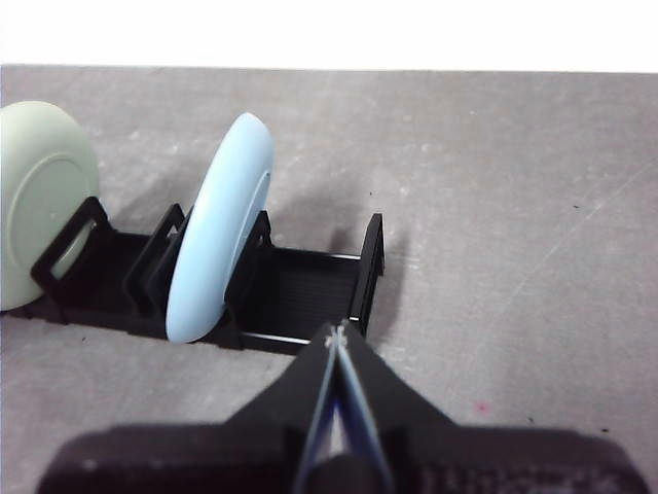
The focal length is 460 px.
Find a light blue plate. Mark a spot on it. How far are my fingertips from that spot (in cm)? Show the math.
Where the fingertips would meet: pixel (336, 335), depth: about 13.4 cm
Light blue plate: pixel (231, 196), depth: about 31.1 cm
Forward = object depth - fingertip depth = 31.1 - 13.4 = 17.7 cm
Right of the fingertips: about -7.1 cm
Down from the fingertips: about -5.9 cm
Straight-line distance = sqrt(forward^2 + right^2 + down^2) = sqrt(17.7^2 + (-7.1)^2 + (-5.9)^2) = 20.0 cm
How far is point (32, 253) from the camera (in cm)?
42.4
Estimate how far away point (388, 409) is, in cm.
8.4
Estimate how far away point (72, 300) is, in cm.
47.0
